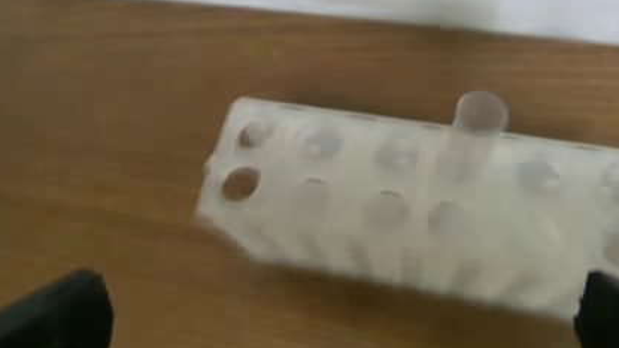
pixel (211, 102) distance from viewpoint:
34 centimetres
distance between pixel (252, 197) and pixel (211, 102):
15 centimetres
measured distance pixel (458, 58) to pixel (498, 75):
3 centimetres
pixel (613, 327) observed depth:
8 centimetres
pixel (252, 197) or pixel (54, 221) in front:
Pixel (252, 197)
